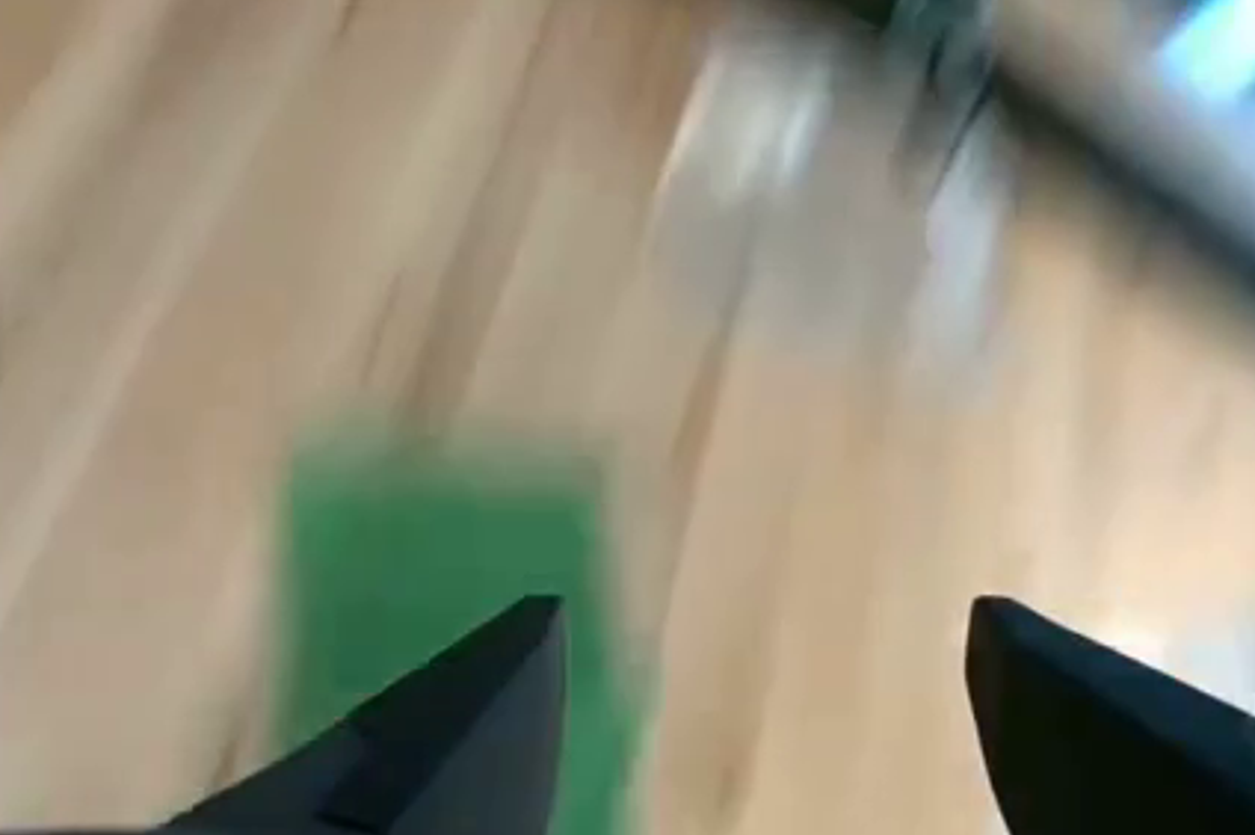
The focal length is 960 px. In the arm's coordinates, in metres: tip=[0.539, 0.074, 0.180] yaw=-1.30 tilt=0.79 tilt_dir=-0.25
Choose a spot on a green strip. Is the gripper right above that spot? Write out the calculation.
Green strip: pixel (430, 617)
Going straight down, the gripper lands at: (426, 717)
Error right in the image: about 0.000 m
Error up in the image: about 0.028 m
Image right, in the arm's axes = (cos(yaw), sin(yaw)) = (cos(-1.30), sin(-1.30)) = (0.267, -0.964)
Image up, in the arm's axes = (-sin(yaw), cos(yaw)) = (0.964, 0.267)
Move = error right * image right + error up * image up = 0.000 * (0.267, -0.964) + 0.028 * (0.964, 0.267) = (0.027, 0.007) m
Goal = tip + move = (0.539, 0.074) + (0.027, 0.007) = (0.566, 0.081) m
Distance to move = sqrt(0.027^2 + 0.007^2) = 0.028 m
Lined up (within 0.02 m)? 0.028 >= 0.02, so no
